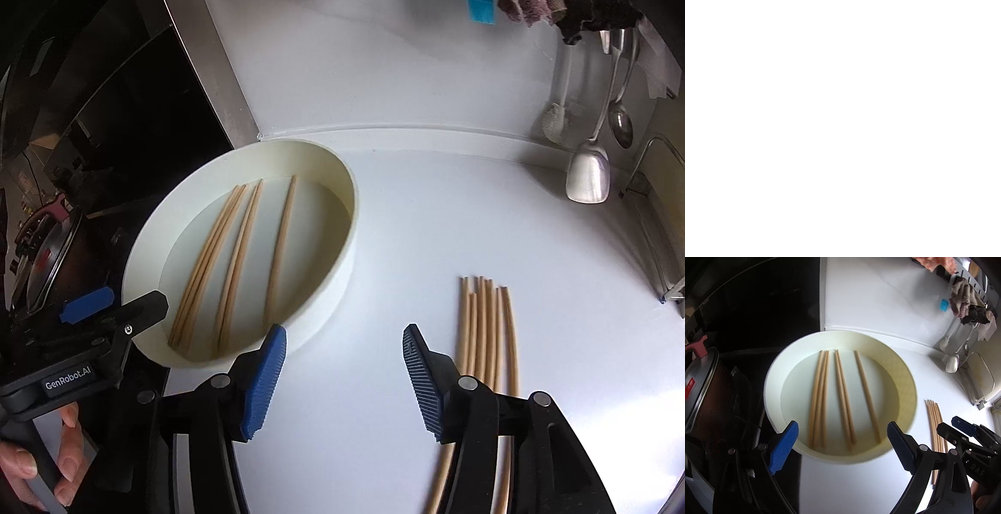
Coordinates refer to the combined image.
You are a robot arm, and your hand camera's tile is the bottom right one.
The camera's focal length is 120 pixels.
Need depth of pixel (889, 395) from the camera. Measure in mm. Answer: 259 millimeters
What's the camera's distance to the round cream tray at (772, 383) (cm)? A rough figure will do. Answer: 20 centimeters
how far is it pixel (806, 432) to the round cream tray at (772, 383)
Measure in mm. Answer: 110 millimeters
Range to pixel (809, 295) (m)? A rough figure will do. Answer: 0.21 meters
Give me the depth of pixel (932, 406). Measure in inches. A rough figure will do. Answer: 11 inches
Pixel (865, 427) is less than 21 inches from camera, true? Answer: Yep
